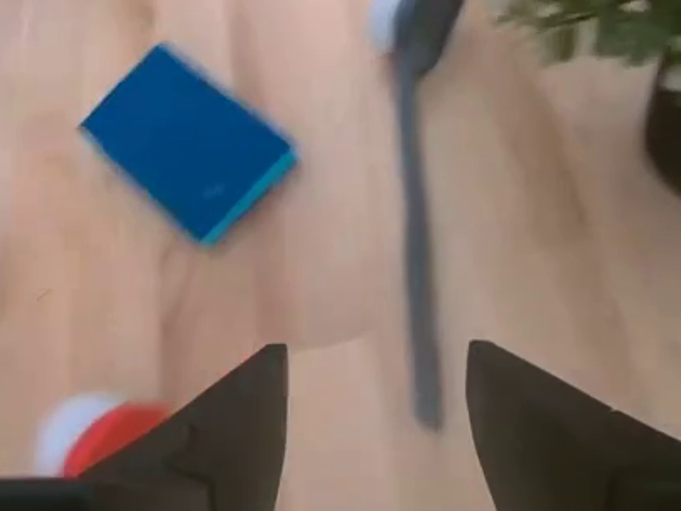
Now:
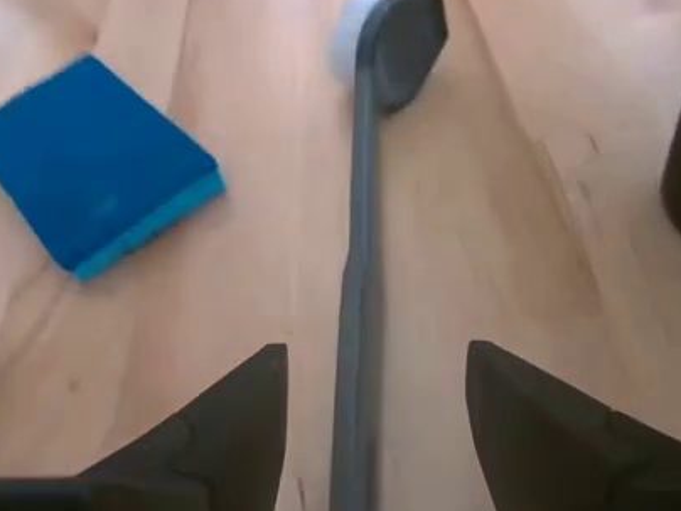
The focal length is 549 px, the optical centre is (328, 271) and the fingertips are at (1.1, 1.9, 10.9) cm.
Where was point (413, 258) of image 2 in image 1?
[451, 205]
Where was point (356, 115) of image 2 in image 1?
[396, 88]
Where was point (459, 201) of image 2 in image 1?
[482, 149]
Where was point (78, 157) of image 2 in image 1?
[181, 146]
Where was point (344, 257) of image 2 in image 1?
[400, 207]
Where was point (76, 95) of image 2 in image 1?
[162, 86]
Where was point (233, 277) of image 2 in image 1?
[319, 231]
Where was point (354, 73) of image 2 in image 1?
[392, 50]
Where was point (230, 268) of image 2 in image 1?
[315, 224]
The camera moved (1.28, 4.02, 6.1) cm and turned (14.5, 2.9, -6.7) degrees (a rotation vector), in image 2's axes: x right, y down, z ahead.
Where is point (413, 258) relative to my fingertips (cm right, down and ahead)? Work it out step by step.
In image 1: (451, 205)
Lens distortion: small
With the camera's turn undone = (451, 205) rotated by (-14.5, -2.9, 6.7) degrees = (421, 358)
Disparity in y = 358 - 258 = 100 px
Pixels from centre = 358 - 271 = 87 px
Depth = (focal length × move down - pixels from centre × move ahead) / disparity = (549 × 4.02 - 87 × 6.1) / 100 = (2206.98 - 530.7) / 100 = 1676.28 / 100 = 16.8 cm
Right of the camera = (x - centre x) × depth / focal length = (413 - 328) × 16.8 / 549 = 2.6 cm
Down from the camera = (y - centre y) × depth / focal length = (258 - 271) × 16.8 / 549 = -0.4 cm
Offset = (right, down, depth) - fingertips = (2.6, -0.4, 16.8) - (1.1, 1.9, 10.9) = (1.5, -2.3, 5.9) cm
If I closed now, would that point be between the fingertips? no
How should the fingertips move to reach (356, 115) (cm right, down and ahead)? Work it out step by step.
In image 1: (396, 88)
Lens distortion: small
With the camera's turn undone = (396, 88) rotated by (-14.5, -2.9, 6.7) degrees = (377, 241)
Disparity in y = 241 - 115 = 126 px
Pixels from centre = 241 - 271 = -30 px
Depth = (focal length × move down - pixels from centre × move ahead) / disparity = (549 × 4.02 - (-30) × 6.1) / 126 = (2206.98 - (-183)) / 126 = 2389.98 / 126 = 19.0 cm
Right of the camera = (x - centre x) × depth / focal length = (356 - 328) × 19.0 / 549 = 1.0 cm
Down from the camera = (y - centre y) × depth / focal length = (115 - 271) × 19.0 / 549 = -5.4 cm
Offset = (right, down, depth) - fingertips = (1.0, -5.4, 19.0) - (1.1, 1.9, 10.9) = (-0.1, -7.3, 8.1) cm
If I closed now, would that point be between the fingertips? no
